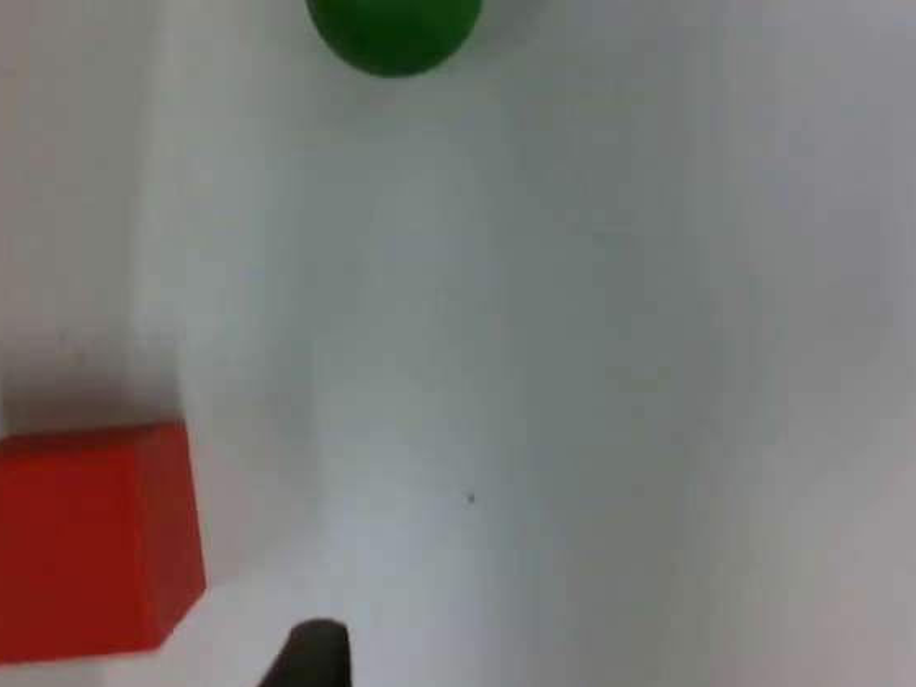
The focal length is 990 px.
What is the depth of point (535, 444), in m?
0.272
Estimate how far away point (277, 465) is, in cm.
27.6
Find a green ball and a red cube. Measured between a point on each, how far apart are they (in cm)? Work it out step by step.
Green ball: pixel (391, 33), depth ~ 24.2 cm
Red cube: pixel (54, 540), depth ~ 22.9 cm
Offset in the image plane ~ 14.3 cm
Depth offset = 24.2 - 22.9 = 1.3 cm
Distance = sqrt(offset in the image plane**2 + depth offset**2) = sqrt(14.3**2 + 1.3**2) = 14.4 cm
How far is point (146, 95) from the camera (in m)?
0.272
